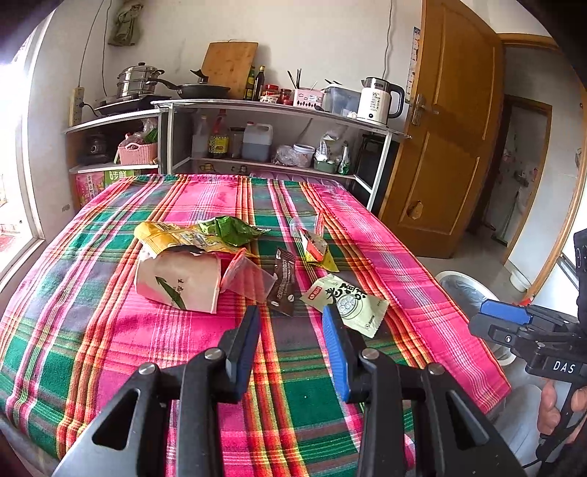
Q: In this image, which is closer: the spot at pixel (410, 215) or the spot at pixel (182, 282)?
A: The spot at pixel (182, 282).
Q: How far off is the spot at pixel (199, 324) from whoever took this picture, in centimetres? Roughly is fine. Write numbers in words.
A: Seventeen centimetres.
Q: Who's closer to the camera, the spot at pixel (378, 280) or the spot at pixel (255, 389)?
A: The spot at pixel (255, 389).
Q: Is the gap between the camera and the spot at pixel (138, 343) smaller than 25 centimetres? True or false?
A: True.
Q: Find the distance between the spot at pixel (214, 283) and the camera. Answer in centimetres. Roughly is fine. Write numbers in words.
A: Nineteen centimetres.
Q: What distance is there between the spot at pixel (214, 283) and the spot at pixel (182, 282), in centimetres? Roughly is fine. Write numbers in words.
A: Three centimetres.
